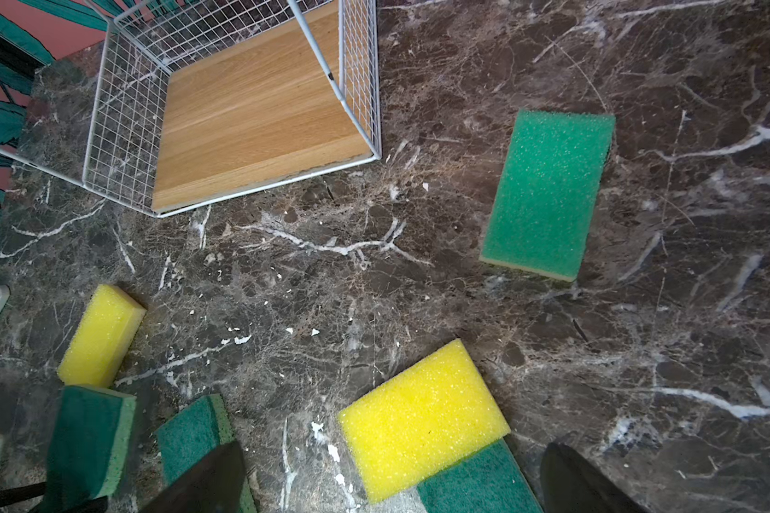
Q: How far back from the lens is the paler green sponge @ [198, 430] (centimeters)?
A: The paler green sponge @ [198, 430] sits about 29.3 cm away.
Q: What is the length of the yellow sponge @ [428, 418] at its widest or tallest, whichever is longer (centimeters)?
A: Maybe 11.4 cm.
Q: If I'm looking through this camera, how far away is the yellow sponge @ [428, 418] (centimeters)?
A: Estimated at 22.6 cm.
